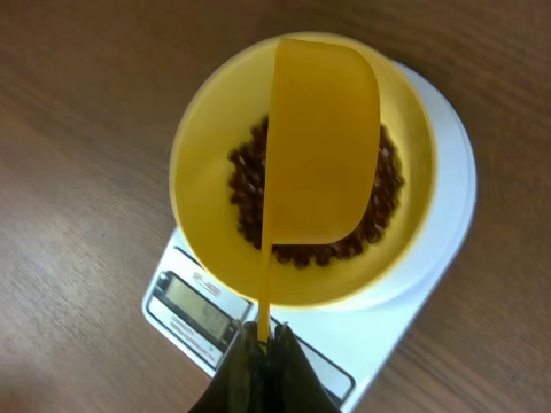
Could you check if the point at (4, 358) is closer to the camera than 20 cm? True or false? False.
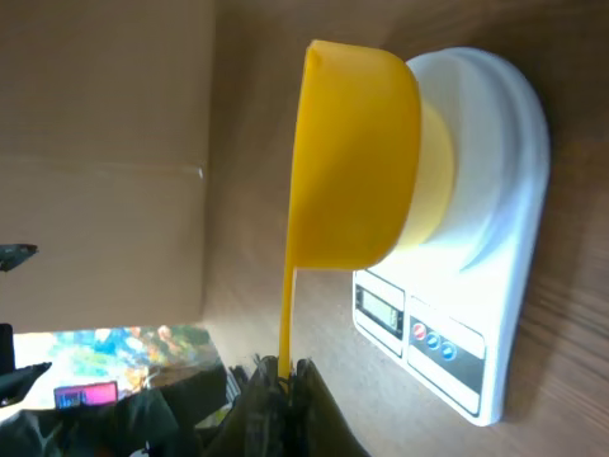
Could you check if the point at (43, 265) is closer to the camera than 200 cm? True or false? True.
